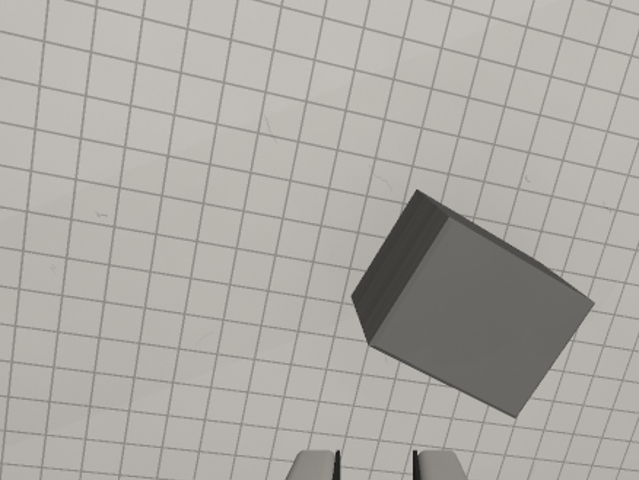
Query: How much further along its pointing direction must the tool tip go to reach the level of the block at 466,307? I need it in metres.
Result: 0.039 metres.
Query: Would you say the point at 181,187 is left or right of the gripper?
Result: Left.
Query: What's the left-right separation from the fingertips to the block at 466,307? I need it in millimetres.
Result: 24 millimetres to the right.
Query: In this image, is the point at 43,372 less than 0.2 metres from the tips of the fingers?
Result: Yes.
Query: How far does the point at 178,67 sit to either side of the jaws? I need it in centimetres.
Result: 5.6 centimetres to the left.
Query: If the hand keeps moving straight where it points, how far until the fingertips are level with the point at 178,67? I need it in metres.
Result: 0.058 metres.
